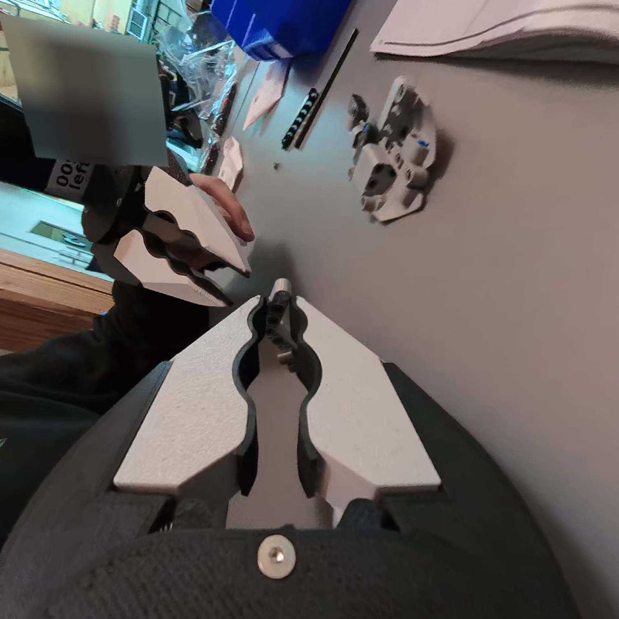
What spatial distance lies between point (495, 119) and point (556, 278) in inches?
2.98

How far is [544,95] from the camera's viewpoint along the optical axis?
0.130m

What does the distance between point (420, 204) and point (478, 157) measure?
26 mm

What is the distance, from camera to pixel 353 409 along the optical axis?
7.9 centimetres

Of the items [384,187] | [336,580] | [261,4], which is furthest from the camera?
[261,4]

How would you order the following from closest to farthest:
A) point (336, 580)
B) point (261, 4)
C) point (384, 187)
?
point (336, 580) < point (384, 187) < point (261, 4)

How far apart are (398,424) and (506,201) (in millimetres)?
96

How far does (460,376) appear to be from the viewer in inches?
4.68

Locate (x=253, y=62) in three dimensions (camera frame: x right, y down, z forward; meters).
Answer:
(-0.114, -0.476, 0.661)

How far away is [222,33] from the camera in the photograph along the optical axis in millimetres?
755

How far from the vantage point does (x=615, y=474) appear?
0.082 metres

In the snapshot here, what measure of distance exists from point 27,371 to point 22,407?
0.149 ft

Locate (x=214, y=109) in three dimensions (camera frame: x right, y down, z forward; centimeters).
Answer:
(-24.7, -49.7, 83.7)

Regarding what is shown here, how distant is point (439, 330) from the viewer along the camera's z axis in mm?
132

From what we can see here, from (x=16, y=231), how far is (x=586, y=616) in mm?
5230

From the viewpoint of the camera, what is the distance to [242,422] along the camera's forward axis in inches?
2.87

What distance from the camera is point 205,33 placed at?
0.738 metres

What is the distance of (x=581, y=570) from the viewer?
0.080 metres

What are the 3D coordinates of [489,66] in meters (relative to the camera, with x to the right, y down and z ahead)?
(0.075, -0.102, 0.156)

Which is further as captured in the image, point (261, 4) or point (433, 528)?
point (261, 4)

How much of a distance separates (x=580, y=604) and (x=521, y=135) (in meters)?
0.142

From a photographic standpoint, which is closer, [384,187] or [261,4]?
[384,187]

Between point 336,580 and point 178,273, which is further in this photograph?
point 178,273
